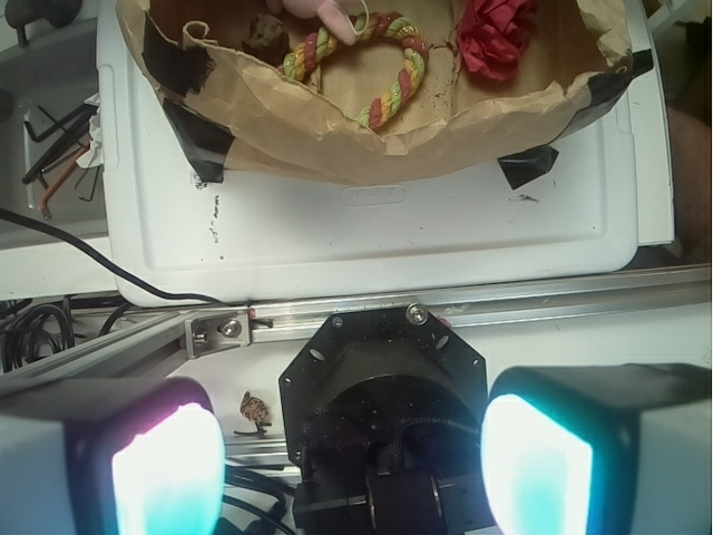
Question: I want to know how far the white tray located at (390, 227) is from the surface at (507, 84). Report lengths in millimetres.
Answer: ~140mm

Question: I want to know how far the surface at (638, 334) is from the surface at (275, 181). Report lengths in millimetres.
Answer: ~311mm

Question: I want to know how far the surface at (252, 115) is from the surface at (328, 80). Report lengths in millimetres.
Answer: ~142mm

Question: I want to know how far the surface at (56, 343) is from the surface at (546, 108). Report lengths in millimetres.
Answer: ~380mm

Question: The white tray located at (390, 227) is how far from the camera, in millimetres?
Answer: ~281mm

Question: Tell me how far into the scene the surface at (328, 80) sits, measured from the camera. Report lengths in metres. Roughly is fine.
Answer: ~0.27m

